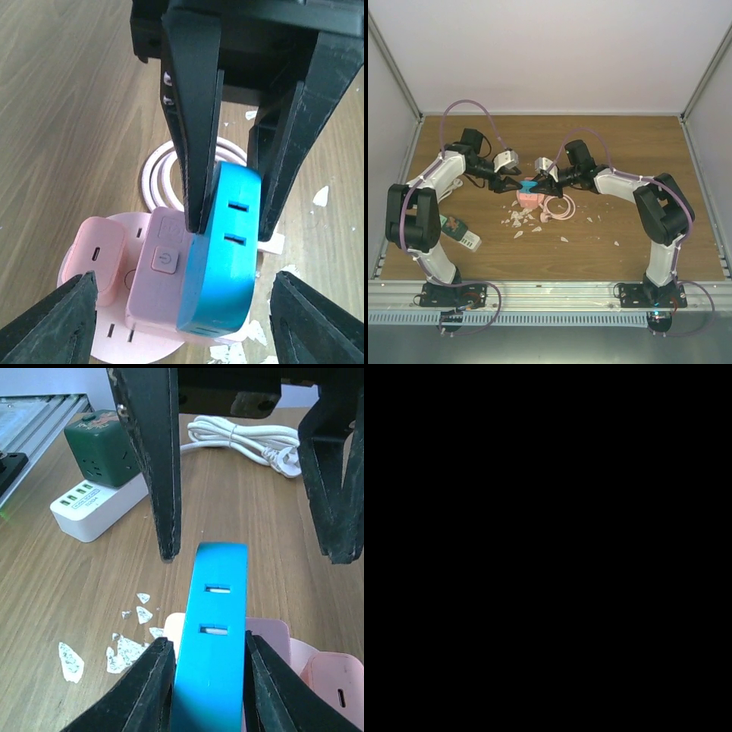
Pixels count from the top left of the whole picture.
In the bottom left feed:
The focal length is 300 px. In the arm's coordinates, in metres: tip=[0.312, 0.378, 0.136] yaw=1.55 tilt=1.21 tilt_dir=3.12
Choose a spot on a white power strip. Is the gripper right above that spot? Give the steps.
White power strip: at (89, 508)
Going straight down, the gripper lands at: (208, 652)
Error right in the picture ≈ -0.118 m
Error up in the picture ≈ 0.190 m
Picture right, in the arm's axes = (cos(yaw), sin(yaw)) = (cos(1.55), sin(1.55)) = (0.021, 1.000)
Picture up, in the arm's axes = (-sin(yaw), cos(yaw)) = (-1.000, 0.021)
Move = error right * picture right + error up * picture up = -0.118 * (0.021, 1.000) + 0.190 * (-1.000, 0.021) = (-0.192, -0.114) m
Target = tip + move = (0.312, 0.378) + (-0.192, -0.114) = (0.120, 0.264) m
Length of the move = sqrt((-0.192)^2 + (-0.114)^2) = 0.223 m
Lined up (within 0.02 m)? 0.223 >= 0.02, so no
